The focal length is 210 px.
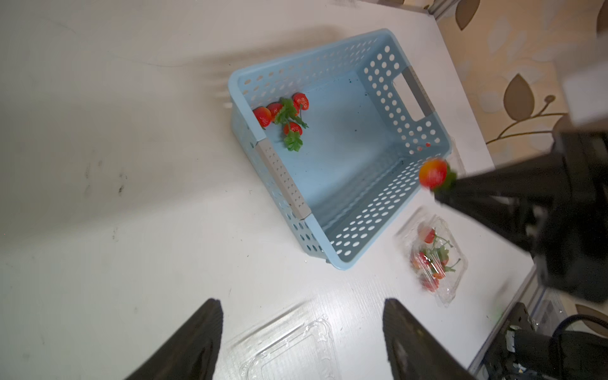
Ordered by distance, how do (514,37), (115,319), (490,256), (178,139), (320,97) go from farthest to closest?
(514,37), (490,256), (320,97), (178,139), (115,319)

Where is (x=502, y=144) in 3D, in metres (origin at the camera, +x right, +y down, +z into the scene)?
(0.566, -0.117, 0.598)

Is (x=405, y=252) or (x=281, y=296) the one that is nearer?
(x=281, y=296)

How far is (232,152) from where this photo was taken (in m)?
0.26

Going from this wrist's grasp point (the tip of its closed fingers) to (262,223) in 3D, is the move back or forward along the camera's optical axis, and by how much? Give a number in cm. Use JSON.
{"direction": "forward", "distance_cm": 16.7}

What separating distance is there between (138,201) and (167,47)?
0.582ft

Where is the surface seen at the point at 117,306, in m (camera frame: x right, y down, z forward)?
(-0.167, 0.099, 0.189)

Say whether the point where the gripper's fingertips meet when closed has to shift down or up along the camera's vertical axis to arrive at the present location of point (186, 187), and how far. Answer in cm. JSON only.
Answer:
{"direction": "up", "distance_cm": 5.2}

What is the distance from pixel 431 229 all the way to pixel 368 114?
218 mm

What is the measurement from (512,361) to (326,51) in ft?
2.03

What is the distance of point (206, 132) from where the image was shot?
0.838ft

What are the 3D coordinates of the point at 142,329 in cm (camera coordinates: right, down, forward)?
(-14.7, 12.1, 19.3)

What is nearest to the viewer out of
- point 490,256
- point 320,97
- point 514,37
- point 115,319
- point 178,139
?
point 115,319

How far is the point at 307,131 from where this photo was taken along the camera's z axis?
31.9 cm

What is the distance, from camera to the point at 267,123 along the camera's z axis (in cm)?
27.5

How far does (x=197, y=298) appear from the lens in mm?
217

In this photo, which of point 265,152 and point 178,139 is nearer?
point 265,152

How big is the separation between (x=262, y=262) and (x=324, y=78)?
10.57 inches

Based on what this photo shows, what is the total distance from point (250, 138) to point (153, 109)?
113 millimetres

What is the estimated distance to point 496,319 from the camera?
431mm

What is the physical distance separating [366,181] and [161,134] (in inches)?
11.48

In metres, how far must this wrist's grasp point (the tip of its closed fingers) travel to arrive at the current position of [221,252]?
0.17

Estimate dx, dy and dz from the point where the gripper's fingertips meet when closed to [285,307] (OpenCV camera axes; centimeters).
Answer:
(-2.1, 8.2, 15.8)

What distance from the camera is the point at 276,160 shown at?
19.7 centimetres

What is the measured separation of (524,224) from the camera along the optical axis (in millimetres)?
181

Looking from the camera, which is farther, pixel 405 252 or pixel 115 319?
pixel 405 252

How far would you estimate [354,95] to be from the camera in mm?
379
